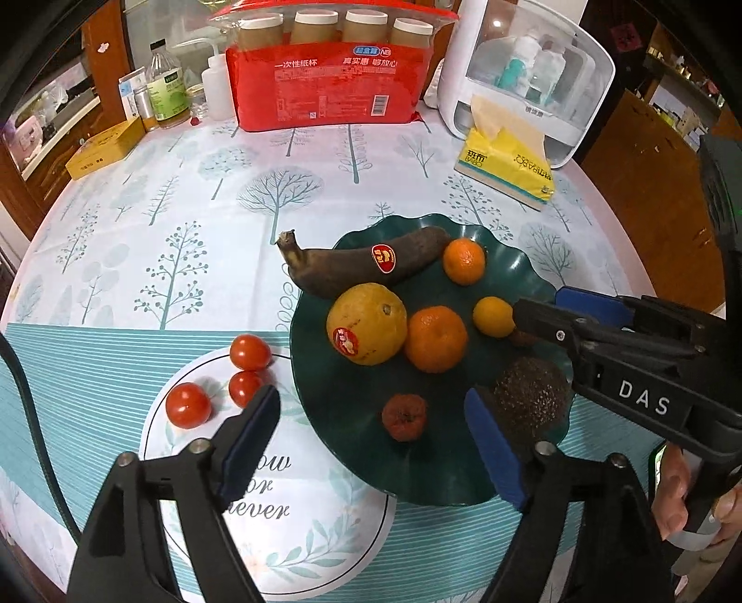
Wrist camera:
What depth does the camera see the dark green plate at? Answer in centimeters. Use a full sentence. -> From where the picture was taken, the dark green plate is about 19.3 centimeters away.
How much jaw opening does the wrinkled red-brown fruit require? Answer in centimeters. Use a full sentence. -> To fit around the wrinkled red-brown fruit, the fingers should spread 2.8 centimeters.
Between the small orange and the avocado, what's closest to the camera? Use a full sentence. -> From the camera's viewpoint, the closer of the small orange and the avocado is the avocado.
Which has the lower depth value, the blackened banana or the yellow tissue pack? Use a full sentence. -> Between the blackened banana and the yellow tissue pack, the lens is nearest to the blackened banana.
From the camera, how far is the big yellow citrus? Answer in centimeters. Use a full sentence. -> Measured from the camera, the big yellow citrus is 16.8 centimeters away.
